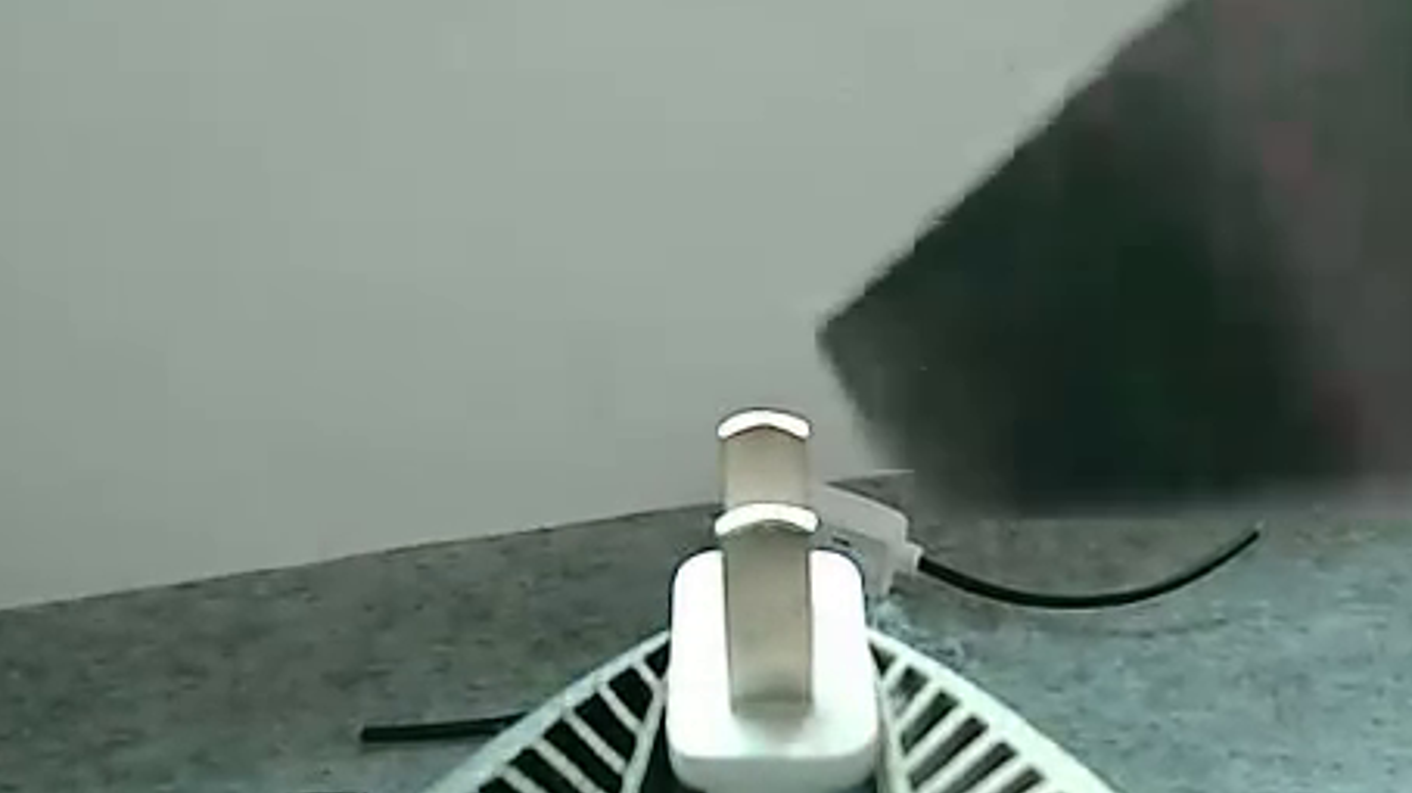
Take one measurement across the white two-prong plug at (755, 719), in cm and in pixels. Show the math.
Actual size ≈ 1.7 cm
Opposite edges: (667, 719), (878, 719)
Size in the image = 878 - 667 = 211 px
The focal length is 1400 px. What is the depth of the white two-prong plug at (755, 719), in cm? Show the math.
Distance from the camera = focal length * actual size / size in the image = 1400 * 1.7 / 211 = 11.3 cm
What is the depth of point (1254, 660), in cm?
46.6
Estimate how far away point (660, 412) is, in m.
0.49
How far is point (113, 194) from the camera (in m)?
0.37
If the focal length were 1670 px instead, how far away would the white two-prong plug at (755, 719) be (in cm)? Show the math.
Distance from the camera = focal length * actual size / size in the image = 1670 * 1.7 / 211 = 13.5 cm
